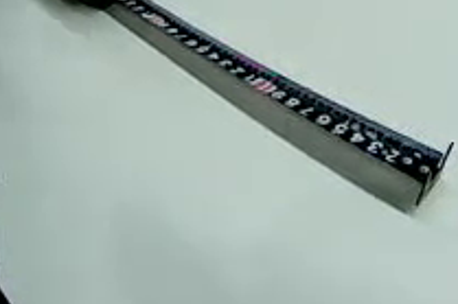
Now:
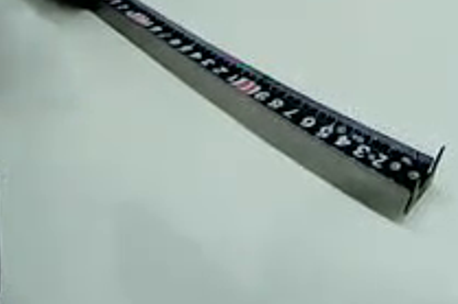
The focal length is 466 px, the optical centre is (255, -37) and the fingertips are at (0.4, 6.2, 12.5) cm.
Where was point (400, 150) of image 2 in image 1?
[411, 146]
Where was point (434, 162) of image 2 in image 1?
[444, 158]
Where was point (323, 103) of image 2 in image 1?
[337, 102]
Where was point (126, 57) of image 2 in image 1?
[140, 57]
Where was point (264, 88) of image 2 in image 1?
[280, 88]
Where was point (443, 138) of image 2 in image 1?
[451, 135]
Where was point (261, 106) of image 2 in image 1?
[278, 104]
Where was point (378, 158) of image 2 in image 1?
[390, 153]
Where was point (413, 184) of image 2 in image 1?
[424, 178]
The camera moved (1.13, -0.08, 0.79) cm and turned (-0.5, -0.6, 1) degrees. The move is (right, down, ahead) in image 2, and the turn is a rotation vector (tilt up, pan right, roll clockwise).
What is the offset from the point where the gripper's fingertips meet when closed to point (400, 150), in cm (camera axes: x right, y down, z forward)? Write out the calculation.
Match in image 1: (411, 146)
Lens distortion: too large to triangulate
Depth ≈ 17.9 cm
Right of the camera ≈ 6.1 cm
Down from the camera ≈ 7.9 cm
Offset = (right, down, depth) - fingertips = (6.1, 7.9, 17.9) - (0.4, 6.2, 12.5) = (5.7, 1.7, 5.4) cm
Between the fingers? no
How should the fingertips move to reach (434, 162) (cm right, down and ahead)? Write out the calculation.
Match in image 1: (444, 158)
Lens distortion: too large to triangulate
Depth ≈ 16.9 cm
Right of the camera ≈ 7.4 cm
Down from the camera ≈ 8.2 cm
Offset = (right, down, depth) - fingertips = (7.4, 8.2, 16.9) - (0.4, 6.2, 12.5) = (7.0, 2.0, 4.4) cm
Between the fingers? no
